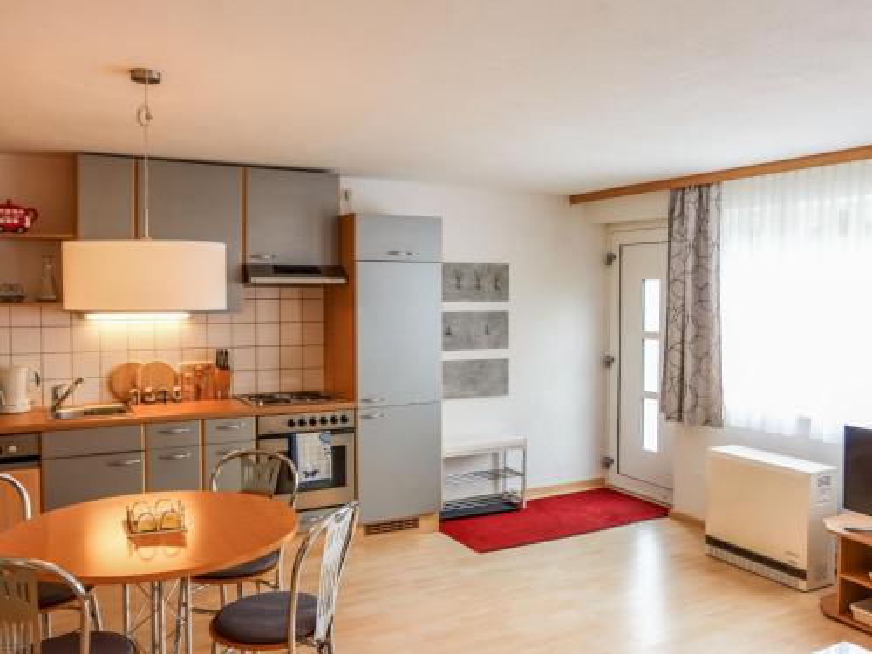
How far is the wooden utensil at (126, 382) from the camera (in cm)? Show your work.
Edge pixels: (124, 362), (124, 403)
Real size ≈ 24.8 cm
Size in pixels = 403 - 362 = 41 px
Focal length ≈ 750 px
Depth = focal length * real size / size in pixels = 750 * 24.8 / 41 = 453.7 cm
